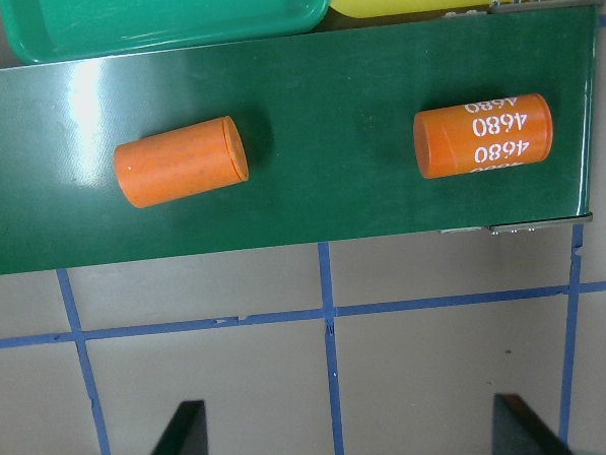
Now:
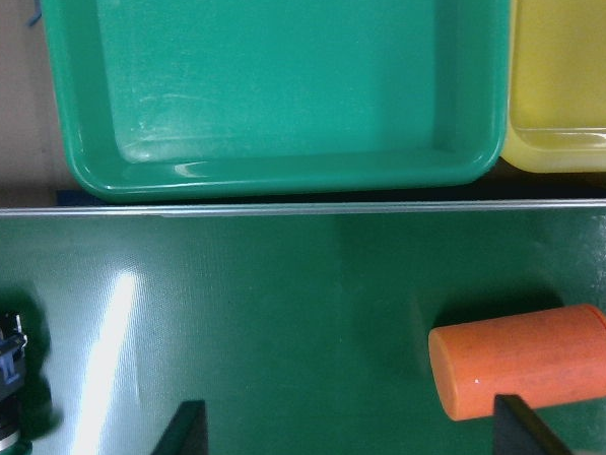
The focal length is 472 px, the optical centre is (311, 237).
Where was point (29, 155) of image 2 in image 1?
out of view
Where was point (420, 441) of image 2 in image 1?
[287, 227]
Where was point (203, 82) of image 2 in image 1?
out of view
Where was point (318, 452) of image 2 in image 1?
[212, 241]
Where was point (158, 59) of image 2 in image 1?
out of view
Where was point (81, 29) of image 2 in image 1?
out of view
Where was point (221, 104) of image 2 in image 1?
out of view
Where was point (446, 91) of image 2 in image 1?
out of view
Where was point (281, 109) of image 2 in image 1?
out of view
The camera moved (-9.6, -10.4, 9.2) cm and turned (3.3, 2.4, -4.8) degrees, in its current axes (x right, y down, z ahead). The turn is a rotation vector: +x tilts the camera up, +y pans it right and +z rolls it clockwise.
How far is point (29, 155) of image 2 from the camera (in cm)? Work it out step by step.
Same point in image 1: out of view, so can't triangulate
Depth by eye ≈ 29.0 cm
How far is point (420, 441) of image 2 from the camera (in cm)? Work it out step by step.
Same point in image 1: (287, 227)
Lens distortion: small
Without the rotation = (287, 227) rotated by (-3.3, -2.4, 4.8) degrees = (267, 251)
Parallax in y = 251 - 441 = -190 px
Pixels from centre = 251 - 237 = 14 px
Depth = (focal length · move down - pixels from centre · move ahead) / parallax = (472 · (-10.4) - 14 · 9.2) / (-190) = (-4908.8 - 128.8) / (-190) = -5037.6 / (-190) = 26.5 cm
